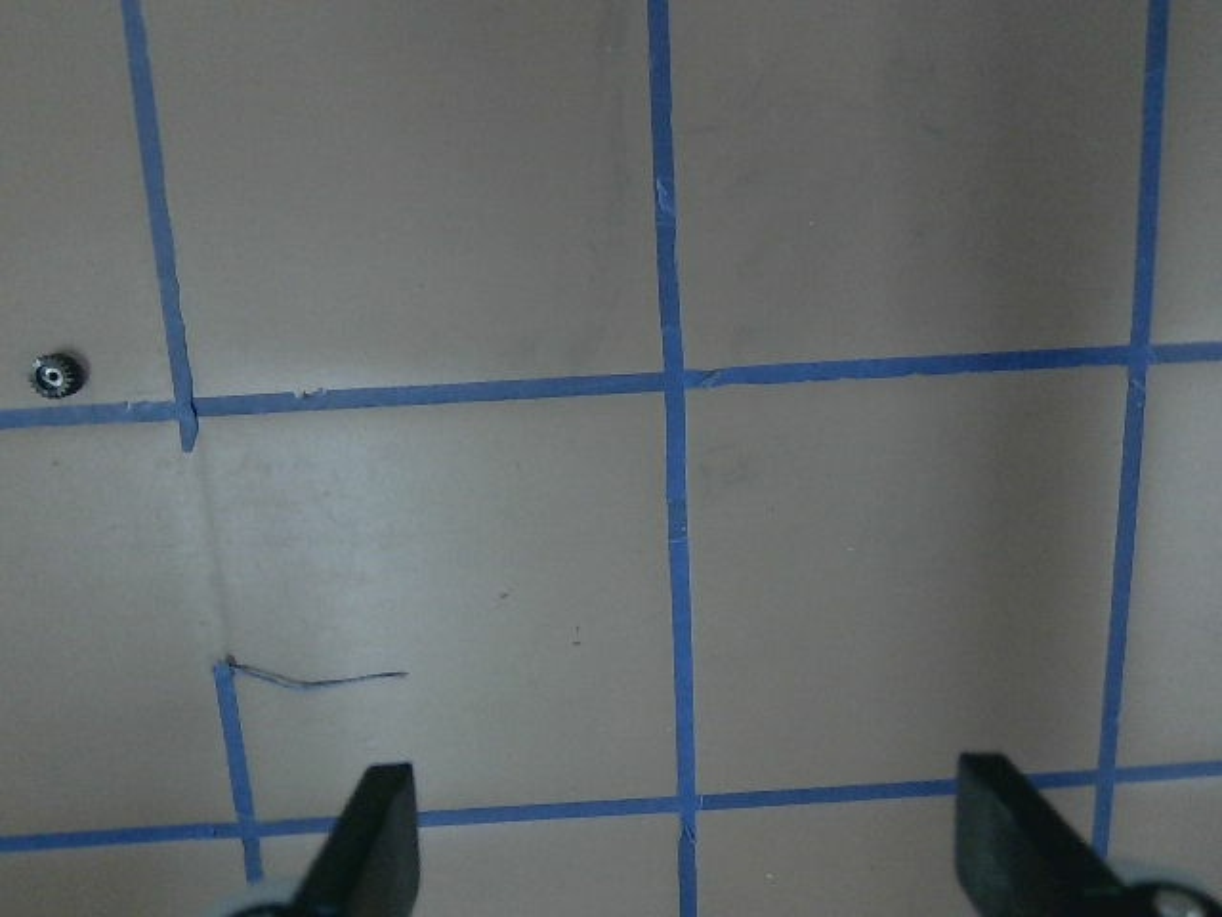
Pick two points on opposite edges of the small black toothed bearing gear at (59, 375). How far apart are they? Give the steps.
Physical size ≈ 2.6 cm
Opposite edges: (29, 375), (84, 375)
Apparent size = 84 - 29 = 55 px
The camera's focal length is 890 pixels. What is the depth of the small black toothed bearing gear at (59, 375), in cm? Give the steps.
Distance = focal length × physical size / apparent size = 890 × 2.6 / 55 = 42.1 cm
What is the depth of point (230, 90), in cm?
41.5
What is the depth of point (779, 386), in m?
0.46
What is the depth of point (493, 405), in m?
0.45
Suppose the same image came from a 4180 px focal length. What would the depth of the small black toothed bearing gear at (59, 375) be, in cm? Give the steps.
Distance = focal length × physical size / apparent size = 4180 × 2.6 / 55 = 197.6 cm
